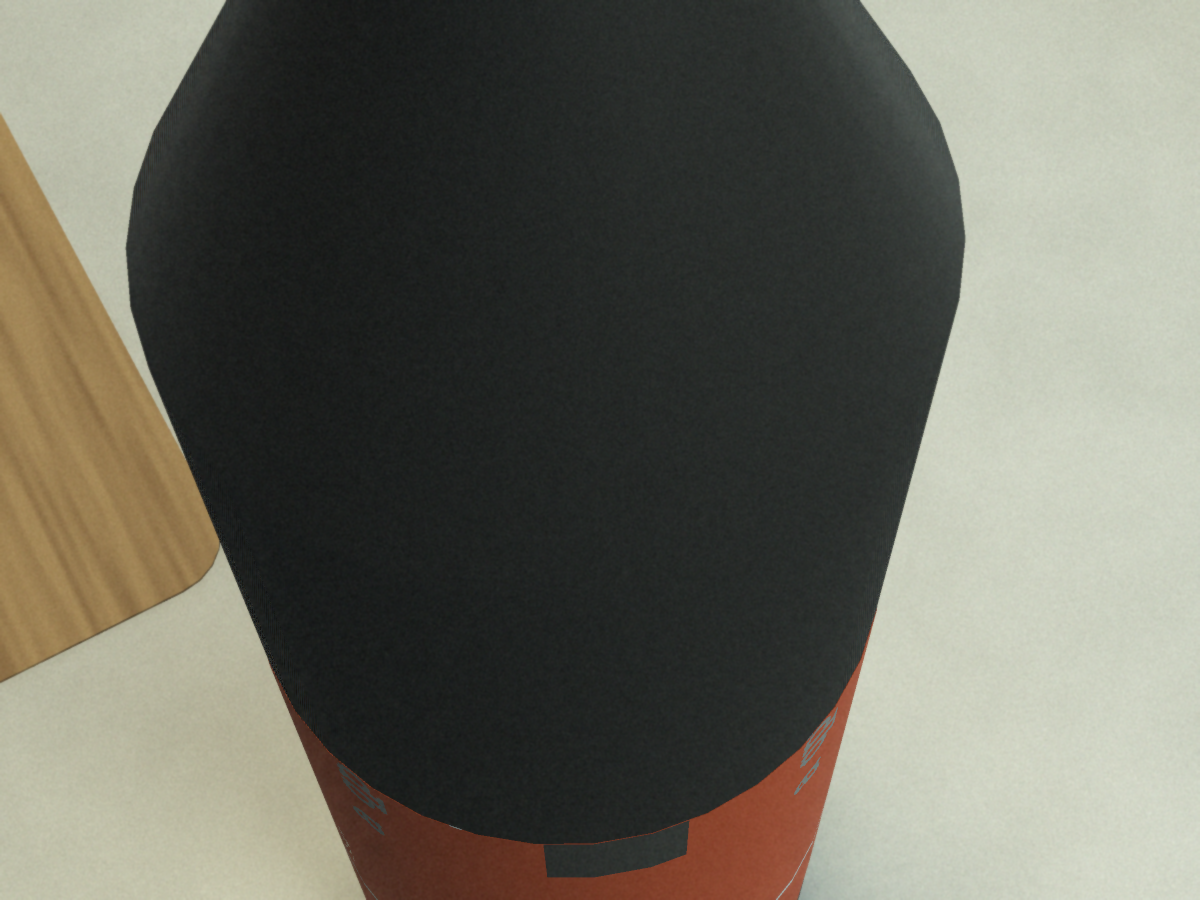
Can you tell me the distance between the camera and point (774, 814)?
27.9 cm

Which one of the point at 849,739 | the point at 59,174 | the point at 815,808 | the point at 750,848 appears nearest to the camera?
the point at 750,848

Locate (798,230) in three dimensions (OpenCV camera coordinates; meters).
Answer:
(0.018, -0.020, 0.177)

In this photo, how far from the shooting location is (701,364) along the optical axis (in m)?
0.177

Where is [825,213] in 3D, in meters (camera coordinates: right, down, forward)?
(0.020, -0.021, 0.179)

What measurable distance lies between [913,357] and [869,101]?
1.02 inches

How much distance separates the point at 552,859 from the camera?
0.261 meters

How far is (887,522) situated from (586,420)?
0.057 metres

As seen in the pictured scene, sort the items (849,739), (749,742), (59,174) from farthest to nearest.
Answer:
(59,174) → (849,739) → (749,742)

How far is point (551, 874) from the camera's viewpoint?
0.874 ft

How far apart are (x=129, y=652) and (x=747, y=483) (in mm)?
280

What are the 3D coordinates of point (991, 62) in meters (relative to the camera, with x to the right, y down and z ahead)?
(0.102, -0.101, 0.513)

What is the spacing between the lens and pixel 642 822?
25.1 cm

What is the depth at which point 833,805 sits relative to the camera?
0.418 m

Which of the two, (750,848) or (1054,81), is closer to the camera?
(750,848)

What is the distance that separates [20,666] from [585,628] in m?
0.272

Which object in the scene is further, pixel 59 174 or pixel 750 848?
pixel 59 174

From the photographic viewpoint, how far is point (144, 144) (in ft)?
1.654

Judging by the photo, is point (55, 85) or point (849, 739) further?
point (55, 85)

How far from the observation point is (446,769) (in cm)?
23.6

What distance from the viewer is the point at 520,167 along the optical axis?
0.163m

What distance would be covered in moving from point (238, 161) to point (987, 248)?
0.333 metres

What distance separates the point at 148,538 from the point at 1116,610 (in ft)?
0.715
